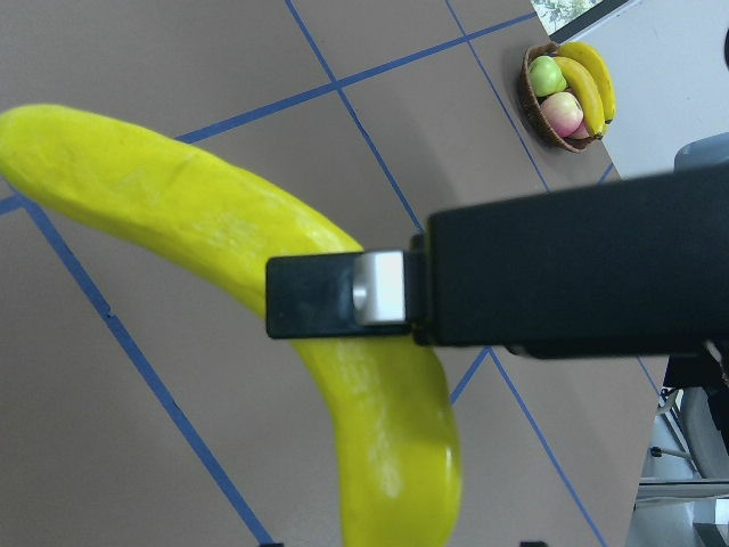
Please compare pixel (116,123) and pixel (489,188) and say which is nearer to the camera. pixel (116,123)
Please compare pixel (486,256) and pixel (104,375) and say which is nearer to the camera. pixel (486,256)
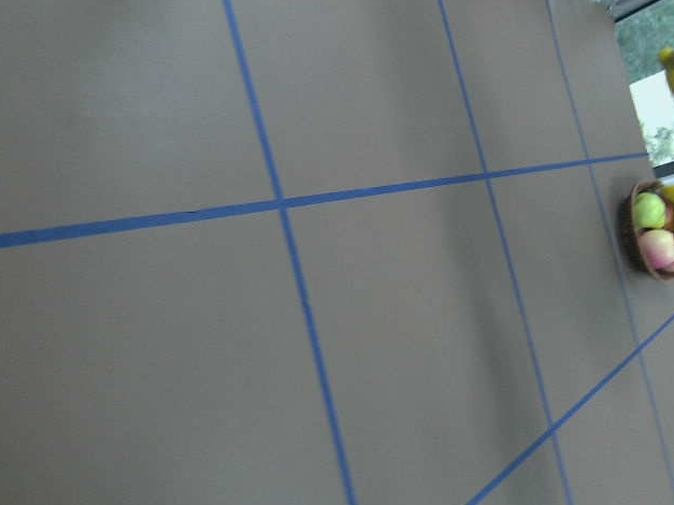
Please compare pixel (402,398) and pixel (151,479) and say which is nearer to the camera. pixel (151,479)
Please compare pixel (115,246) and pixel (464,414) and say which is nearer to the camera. pixel (115,246)
